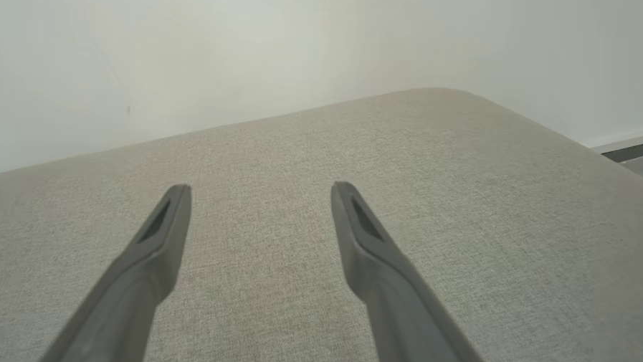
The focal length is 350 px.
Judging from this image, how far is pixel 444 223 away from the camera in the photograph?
247 mm

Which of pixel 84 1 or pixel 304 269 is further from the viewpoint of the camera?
pixel 84 1

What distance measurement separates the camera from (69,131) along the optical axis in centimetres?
52.3

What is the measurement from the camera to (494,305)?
0.196 metres

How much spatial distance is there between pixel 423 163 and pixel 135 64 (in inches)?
17.79

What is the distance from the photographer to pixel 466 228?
0.244 metres

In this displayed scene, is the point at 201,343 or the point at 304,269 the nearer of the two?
the point at 201,343

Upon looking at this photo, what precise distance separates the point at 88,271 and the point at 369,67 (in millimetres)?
520

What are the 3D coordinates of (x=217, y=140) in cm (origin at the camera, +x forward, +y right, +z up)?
(38.6, -11.7, 4.7)

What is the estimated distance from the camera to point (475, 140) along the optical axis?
35.0 cm

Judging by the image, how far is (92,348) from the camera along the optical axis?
0.055 meters

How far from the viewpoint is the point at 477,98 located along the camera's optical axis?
1.580 ft

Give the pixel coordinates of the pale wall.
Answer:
(317, 7)

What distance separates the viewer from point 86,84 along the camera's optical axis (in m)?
0.499

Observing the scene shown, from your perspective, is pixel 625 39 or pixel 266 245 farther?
pixel 625 39

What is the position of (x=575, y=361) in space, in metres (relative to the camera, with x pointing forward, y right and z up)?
(0.170, 0.117, -0.084)

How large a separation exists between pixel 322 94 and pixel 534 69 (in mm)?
391
